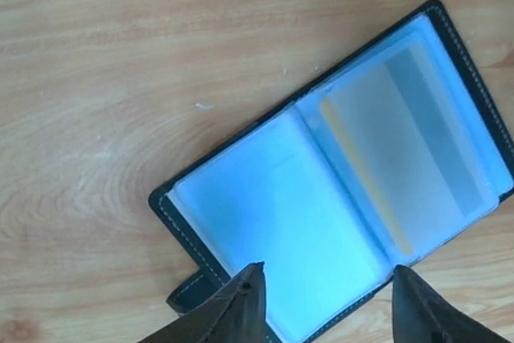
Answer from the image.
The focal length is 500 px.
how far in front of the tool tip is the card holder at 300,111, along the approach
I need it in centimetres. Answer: Approx. 9.1 centimetres.
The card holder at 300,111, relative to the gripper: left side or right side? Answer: Left.
